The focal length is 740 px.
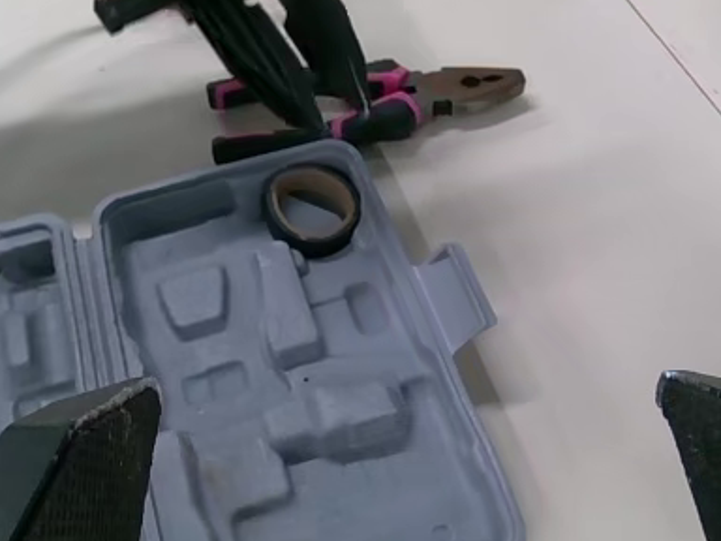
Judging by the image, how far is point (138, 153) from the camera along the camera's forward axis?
36.3 centimetres

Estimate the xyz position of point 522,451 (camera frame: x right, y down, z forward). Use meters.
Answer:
(0.061, 0.068, 0.271)

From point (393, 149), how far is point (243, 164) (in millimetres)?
77

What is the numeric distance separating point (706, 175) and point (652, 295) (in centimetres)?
7.9

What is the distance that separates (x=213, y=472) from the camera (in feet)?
0.844

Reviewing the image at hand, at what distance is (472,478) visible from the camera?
257mm

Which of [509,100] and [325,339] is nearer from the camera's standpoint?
[325,339]

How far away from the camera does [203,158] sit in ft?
1.180

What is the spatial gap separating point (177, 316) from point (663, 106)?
0.862 ft

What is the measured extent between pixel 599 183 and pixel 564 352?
0.096 m

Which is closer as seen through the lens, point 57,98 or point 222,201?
point 222,201

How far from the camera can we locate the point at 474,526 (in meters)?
0.248

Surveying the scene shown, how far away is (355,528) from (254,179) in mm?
160

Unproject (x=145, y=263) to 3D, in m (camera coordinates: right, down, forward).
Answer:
(-0.092, -0.003, 0.316)

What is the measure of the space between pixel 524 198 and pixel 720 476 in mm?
266

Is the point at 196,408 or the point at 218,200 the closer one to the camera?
the point at 196,408

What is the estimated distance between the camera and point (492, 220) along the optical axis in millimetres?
337

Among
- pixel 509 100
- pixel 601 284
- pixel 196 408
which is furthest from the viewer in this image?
pixel 509 100

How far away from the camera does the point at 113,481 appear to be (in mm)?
83

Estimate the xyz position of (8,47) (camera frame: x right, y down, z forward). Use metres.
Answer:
(-0.194, -0.122, 0.412)

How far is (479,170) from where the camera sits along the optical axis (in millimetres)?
355

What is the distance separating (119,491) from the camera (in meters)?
0.084

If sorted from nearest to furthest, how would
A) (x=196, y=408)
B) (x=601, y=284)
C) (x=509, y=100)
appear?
(x=196, y=408), (x=601, y=284), (x=509, y=100)
